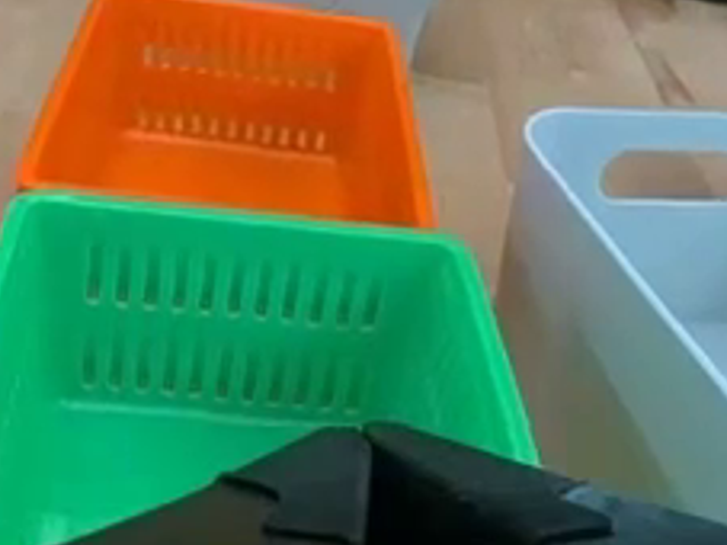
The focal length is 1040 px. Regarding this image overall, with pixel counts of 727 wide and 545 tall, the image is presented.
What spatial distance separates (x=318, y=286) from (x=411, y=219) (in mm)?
48

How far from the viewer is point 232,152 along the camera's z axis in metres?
0.42

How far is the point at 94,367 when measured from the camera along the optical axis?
283 millimetres

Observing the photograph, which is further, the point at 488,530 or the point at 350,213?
the point at 350,213

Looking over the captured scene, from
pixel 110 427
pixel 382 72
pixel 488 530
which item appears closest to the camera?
pixel 488 530

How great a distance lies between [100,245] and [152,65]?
0.16 m

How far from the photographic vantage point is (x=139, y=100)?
41.4 centimetres

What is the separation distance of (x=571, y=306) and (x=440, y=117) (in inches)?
9.42

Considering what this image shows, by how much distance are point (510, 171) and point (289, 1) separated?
0.13m

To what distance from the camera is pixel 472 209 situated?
44.8cm

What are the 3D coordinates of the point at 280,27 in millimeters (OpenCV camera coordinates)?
(-34, -96, 408)

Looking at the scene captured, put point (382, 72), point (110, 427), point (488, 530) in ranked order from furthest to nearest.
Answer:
point (382, 72)
point (110, 427)
point (488, 530)

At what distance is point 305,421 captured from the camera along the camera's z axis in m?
0.30

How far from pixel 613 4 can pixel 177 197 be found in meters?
0.41

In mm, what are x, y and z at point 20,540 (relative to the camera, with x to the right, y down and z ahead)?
(-84, 65, 245)

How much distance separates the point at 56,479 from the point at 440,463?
20.4 centimetres

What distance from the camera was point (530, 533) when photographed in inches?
2.43

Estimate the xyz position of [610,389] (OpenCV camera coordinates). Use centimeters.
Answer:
(6.4, 3.1, 27.7)

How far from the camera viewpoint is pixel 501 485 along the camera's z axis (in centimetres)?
7.5

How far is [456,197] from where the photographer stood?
0.45 m

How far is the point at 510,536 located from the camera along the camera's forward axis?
6.3cm

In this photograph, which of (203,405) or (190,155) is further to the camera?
(190,155)

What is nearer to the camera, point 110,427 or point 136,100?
point 110,427
